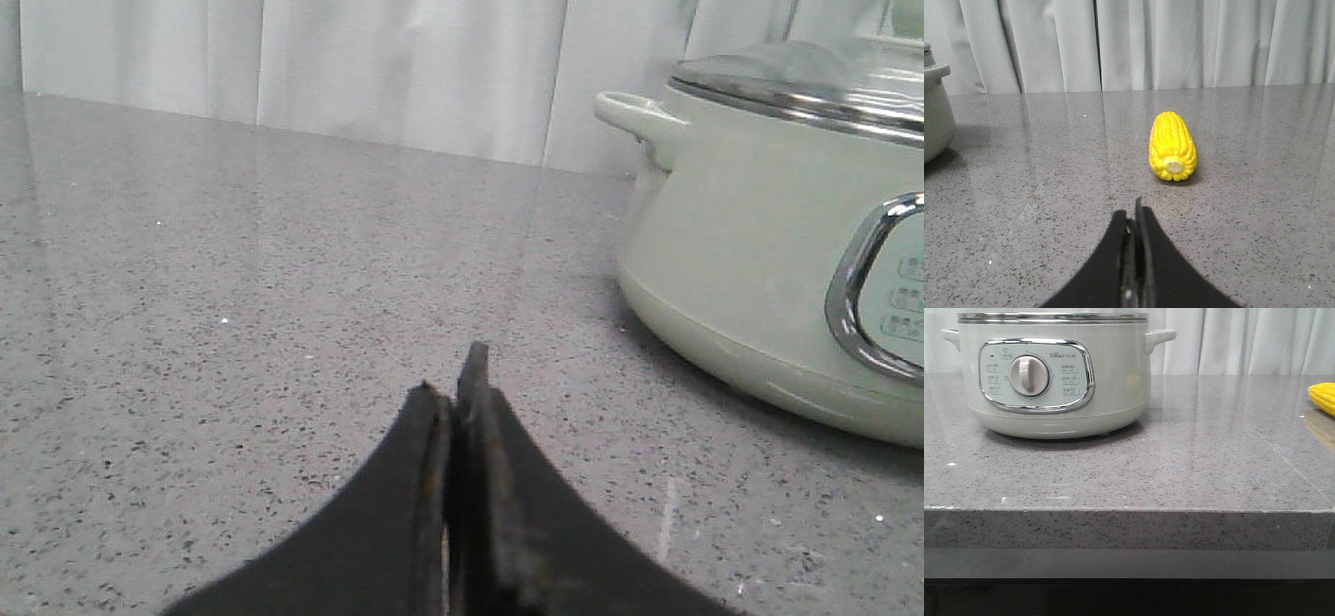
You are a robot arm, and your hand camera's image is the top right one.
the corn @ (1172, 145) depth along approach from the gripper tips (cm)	21.0
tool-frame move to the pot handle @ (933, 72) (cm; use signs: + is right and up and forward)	(-21.3, 2.6, 24.9)
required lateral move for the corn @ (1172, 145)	right
